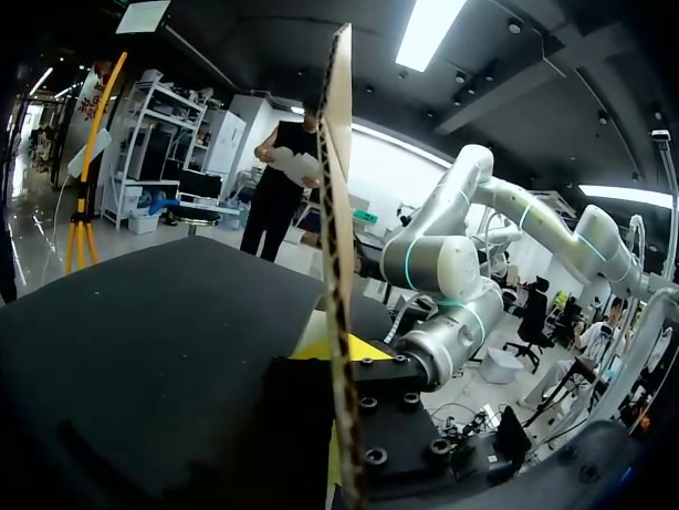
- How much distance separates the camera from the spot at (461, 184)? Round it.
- Approx. 0.4 m
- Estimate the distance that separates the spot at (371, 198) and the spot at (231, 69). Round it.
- Approx. 3.9 m
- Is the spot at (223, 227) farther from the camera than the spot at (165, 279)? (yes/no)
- Yes
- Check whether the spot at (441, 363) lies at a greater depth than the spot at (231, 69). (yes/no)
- No
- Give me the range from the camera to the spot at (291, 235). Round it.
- Approx. 4.0 m
